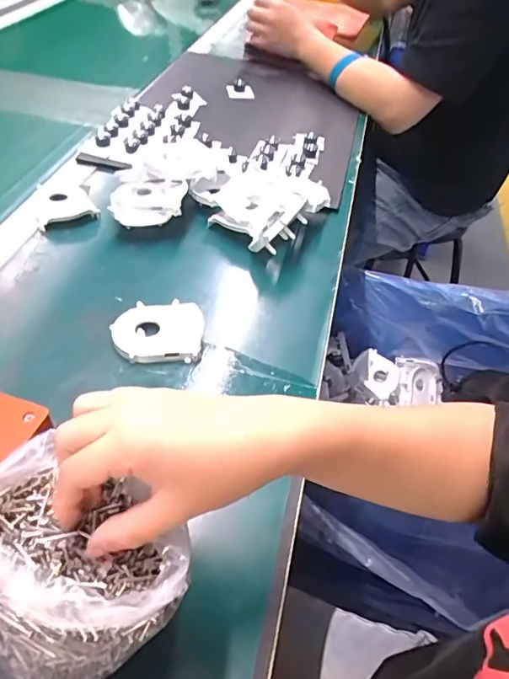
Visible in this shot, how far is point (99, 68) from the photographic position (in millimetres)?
1394

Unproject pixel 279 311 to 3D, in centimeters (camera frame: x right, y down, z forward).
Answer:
(2.6, -2.9, 52.4)

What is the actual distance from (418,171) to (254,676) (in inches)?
36.62

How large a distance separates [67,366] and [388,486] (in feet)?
0.967

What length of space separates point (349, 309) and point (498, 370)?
269mm

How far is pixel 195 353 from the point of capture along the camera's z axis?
1.497 ft

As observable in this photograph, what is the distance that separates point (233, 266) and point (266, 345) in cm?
13.6

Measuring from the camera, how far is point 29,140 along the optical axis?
0.792 m

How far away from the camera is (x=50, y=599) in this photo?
0.730ft

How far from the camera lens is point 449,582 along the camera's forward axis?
20.48 inches

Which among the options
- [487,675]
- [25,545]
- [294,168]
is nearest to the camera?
[487,675]

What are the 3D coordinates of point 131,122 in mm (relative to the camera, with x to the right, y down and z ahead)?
(-180, -319, 746)

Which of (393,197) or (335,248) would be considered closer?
(335,248)

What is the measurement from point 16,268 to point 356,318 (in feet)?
1.741

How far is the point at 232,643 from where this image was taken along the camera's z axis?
1.022 feet

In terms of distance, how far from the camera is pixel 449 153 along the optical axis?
0.985m

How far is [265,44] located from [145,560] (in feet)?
2.874

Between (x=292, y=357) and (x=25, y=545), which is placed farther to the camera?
(x=292, y=357)

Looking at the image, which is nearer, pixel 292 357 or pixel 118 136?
pixel 292 357

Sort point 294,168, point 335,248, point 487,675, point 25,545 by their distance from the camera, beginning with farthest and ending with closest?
point 294,168 → point 335,248 → point 25,545 → point 487,675

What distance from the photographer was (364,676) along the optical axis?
431mm

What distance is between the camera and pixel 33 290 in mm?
511

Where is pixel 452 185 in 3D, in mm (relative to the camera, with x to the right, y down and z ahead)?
(424, -330, 1087)
